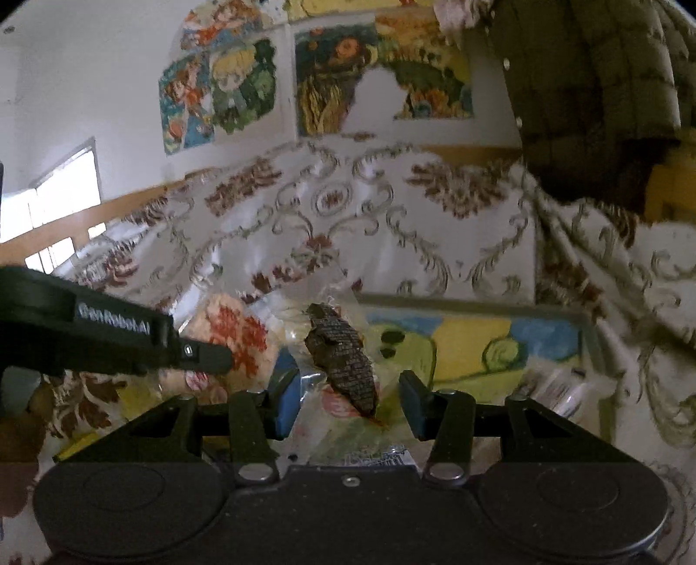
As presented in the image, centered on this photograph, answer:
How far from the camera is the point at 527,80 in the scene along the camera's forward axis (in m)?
0.482

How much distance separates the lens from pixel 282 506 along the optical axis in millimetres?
45

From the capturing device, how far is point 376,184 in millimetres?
516

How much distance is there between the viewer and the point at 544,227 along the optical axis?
0.420m

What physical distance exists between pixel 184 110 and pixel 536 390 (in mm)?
1307

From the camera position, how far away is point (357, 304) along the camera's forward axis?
0.372 meters

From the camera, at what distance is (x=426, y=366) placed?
0.278 m

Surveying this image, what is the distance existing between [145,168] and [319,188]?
102.2 cm

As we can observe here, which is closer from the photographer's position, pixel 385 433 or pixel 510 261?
pixel 385 433

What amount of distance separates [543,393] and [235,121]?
3.754 feet

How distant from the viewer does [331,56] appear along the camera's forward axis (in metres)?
0.798

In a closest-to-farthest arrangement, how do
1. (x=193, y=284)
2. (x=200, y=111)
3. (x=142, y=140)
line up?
1. (x=193, y=284)
2. (x=200, y=111)
3. (x=142, y=140)

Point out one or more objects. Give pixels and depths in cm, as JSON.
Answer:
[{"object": "dark ridged snack", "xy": [343, 360], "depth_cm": 15.0}]

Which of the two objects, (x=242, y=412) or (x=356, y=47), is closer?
(x=242, y=412)

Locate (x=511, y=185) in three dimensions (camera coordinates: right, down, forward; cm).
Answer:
(30.9, -22.3, 54.8)

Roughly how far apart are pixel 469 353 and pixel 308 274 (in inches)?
9.63

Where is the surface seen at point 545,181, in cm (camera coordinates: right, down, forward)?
(38.3, -23.7, 53.2)

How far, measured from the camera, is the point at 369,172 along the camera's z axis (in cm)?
53.6
